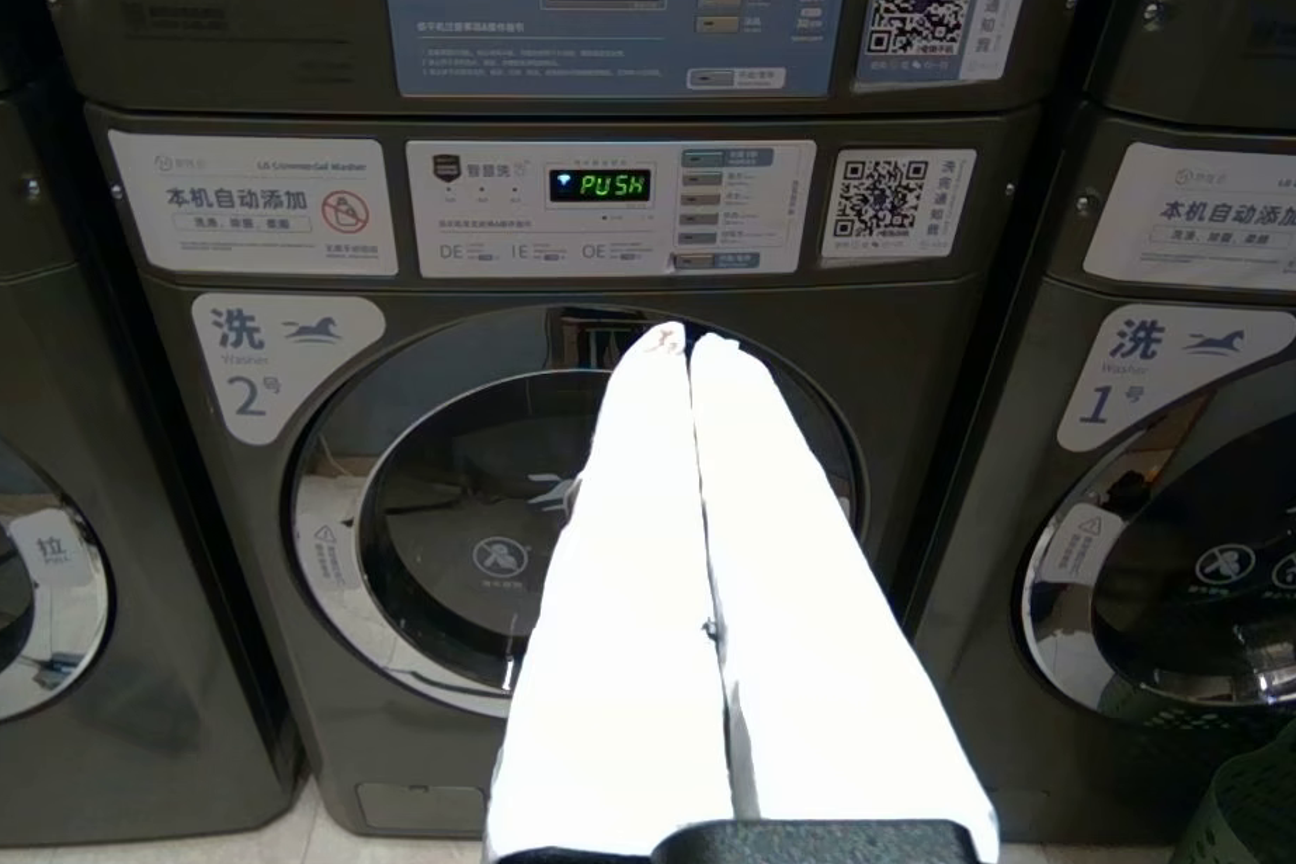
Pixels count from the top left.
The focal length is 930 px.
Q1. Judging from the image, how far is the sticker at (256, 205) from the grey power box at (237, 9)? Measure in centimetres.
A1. roughly 13.3 cm

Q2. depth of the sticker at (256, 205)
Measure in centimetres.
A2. About 64.4 cm from the camera.

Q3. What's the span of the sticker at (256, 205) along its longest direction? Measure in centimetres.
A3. About 18.3 cm, I think.

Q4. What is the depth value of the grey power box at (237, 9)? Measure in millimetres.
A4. The camera is 557 mm from the grey power box at (237, 9).

